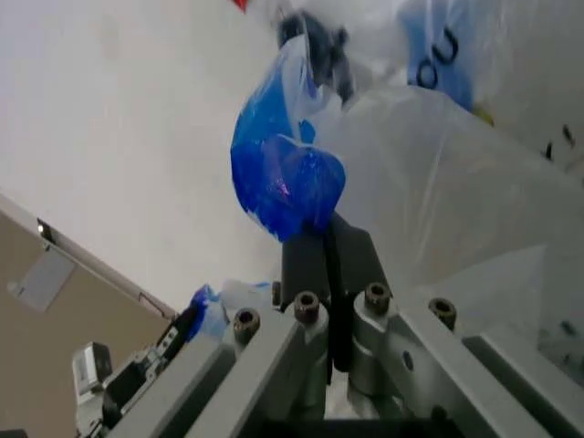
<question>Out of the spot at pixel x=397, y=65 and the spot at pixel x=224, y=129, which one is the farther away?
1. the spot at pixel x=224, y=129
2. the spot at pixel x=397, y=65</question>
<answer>1</answer>
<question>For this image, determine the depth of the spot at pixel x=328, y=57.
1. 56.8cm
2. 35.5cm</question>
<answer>2</answer>
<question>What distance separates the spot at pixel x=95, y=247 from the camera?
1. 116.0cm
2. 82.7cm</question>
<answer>2</answer>
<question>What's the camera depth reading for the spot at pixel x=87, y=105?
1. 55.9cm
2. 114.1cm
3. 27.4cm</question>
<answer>1</answer>
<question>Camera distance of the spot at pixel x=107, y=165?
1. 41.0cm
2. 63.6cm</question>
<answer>2</answer>
